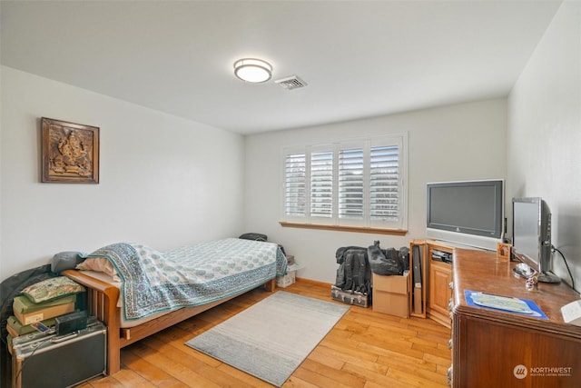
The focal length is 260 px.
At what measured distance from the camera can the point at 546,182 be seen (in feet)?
5.79

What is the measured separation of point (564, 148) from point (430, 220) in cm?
169

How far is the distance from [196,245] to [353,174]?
2.51m

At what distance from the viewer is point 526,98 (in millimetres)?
2193

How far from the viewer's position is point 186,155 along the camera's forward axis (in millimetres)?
3850

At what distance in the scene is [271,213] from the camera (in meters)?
4.61

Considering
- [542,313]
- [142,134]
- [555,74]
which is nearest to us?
[542,313]

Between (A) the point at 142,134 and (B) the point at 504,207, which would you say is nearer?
(B) the point at 504,207

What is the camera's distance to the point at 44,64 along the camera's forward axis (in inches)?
87.3

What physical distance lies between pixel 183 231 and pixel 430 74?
355 centimetres

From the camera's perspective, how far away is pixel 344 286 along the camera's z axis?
11.2ft

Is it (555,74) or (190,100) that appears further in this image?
(190,100)

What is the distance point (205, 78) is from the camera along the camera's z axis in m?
2.50

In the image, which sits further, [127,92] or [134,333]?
[127,92]

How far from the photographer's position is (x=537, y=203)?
1.46 m

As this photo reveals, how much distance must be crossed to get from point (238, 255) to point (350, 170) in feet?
6.57

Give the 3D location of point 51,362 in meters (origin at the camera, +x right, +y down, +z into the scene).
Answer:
(-1.63, 1.14, 1.80)

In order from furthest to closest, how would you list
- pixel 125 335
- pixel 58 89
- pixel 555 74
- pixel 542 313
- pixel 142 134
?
pixel 142 134 > pixel 58 89 > pixel 125 335 > pixel 555 74 > pixel 542 313

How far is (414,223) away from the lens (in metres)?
3.45

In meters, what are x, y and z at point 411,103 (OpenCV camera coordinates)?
(1.45, -1.08, 3.15)

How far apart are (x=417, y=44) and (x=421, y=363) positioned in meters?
2.50

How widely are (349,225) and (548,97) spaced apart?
2.57m

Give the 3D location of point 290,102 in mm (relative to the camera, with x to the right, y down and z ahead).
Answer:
(5, -1086, 3123)
